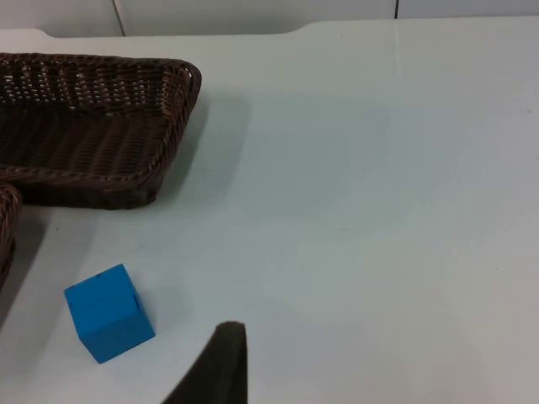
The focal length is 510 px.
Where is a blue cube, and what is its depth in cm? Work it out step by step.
Pixel: (108, 312)
Opposite edges: (90, 277), (124, 351)
Apparent size = √((124 − 90)² + (351 − 277)²) = 81 px
Actual size ≈ 6.6 cm
Depth = focal length × actual size ÷ apparent size = 510 × 6.6 ÷ 81 = 41.6 cm
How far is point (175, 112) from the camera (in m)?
0.516
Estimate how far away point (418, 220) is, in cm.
48.5
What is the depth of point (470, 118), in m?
0.569
